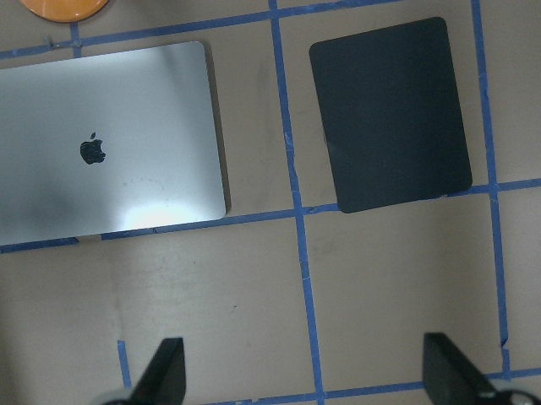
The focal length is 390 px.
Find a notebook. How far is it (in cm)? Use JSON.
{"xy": [111, 143], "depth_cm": 48.0}
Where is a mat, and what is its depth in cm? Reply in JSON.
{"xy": [389, 114], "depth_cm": 47.0}
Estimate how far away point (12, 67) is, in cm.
48.1
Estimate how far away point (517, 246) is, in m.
0.48
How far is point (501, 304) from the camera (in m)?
0.49
